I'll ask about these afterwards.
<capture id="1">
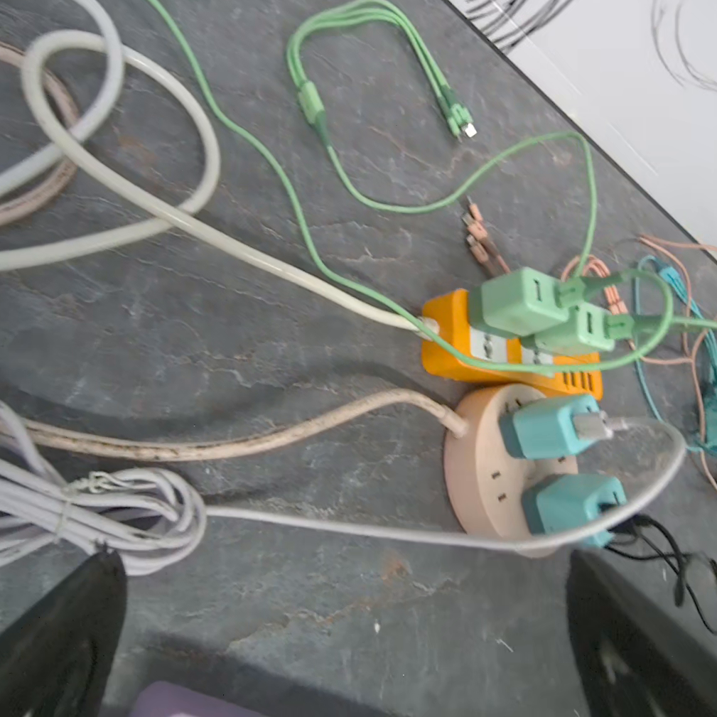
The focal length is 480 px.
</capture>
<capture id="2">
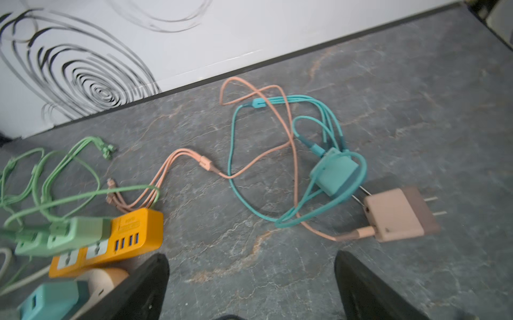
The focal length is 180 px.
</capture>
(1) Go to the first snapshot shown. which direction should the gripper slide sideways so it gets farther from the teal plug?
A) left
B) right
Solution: A
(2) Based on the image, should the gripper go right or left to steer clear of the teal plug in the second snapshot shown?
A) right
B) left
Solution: B
